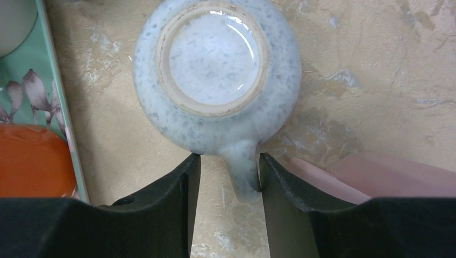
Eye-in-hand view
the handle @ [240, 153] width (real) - 16 mm
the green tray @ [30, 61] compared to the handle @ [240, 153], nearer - The handle
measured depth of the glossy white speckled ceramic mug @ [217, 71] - 107 mm
